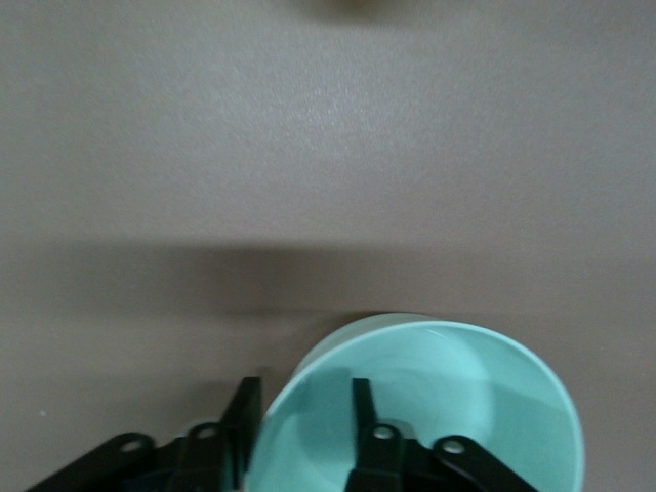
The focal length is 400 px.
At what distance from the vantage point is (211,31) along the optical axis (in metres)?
0.139

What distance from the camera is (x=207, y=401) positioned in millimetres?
163

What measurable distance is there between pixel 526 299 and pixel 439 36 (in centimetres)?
11.1

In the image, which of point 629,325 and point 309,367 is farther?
point 629,325

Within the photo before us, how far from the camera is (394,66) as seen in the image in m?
0.147

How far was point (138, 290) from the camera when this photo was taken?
6.01 inches

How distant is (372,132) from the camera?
150 millimetres

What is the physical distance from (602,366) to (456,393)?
0.071 meters

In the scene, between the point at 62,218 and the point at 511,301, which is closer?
the point at 62,218

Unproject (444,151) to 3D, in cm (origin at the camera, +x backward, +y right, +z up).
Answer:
(-15.4, 4.4, 3.8)

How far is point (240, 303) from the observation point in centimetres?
15.7

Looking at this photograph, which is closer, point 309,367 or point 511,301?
point 309,367

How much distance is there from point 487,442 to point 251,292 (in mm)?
116

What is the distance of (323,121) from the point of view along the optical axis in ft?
0.485

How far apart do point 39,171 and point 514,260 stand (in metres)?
0.185

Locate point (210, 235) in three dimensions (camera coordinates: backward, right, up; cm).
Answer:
(-15.1, -4.6, 0.6)

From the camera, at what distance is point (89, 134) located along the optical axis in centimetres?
14.2
